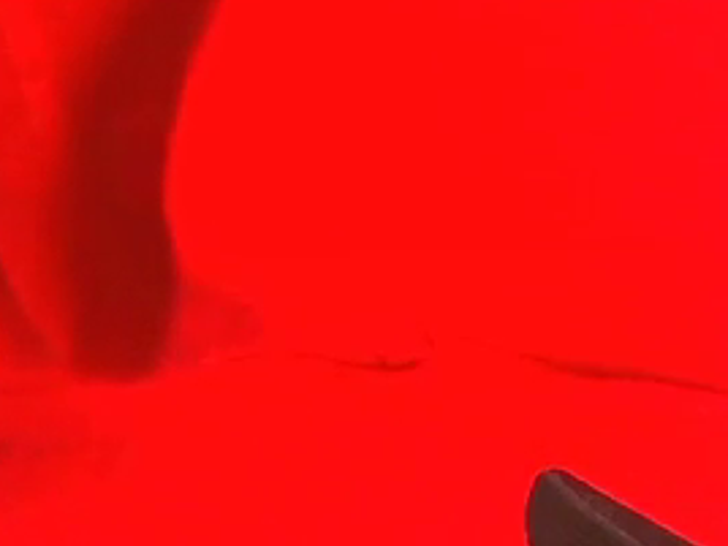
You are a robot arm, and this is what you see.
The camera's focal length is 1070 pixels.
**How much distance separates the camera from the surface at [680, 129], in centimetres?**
24.9 centimetres

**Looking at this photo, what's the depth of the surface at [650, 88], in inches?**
9.5 inches

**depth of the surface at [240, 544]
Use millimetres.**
237 millimetres

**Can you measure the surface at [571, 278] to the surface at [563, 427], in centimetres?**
4.5 centimetres

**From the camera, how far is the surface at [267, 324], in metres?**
0.211 metres

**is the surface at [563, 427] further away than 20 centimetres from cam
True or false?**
true

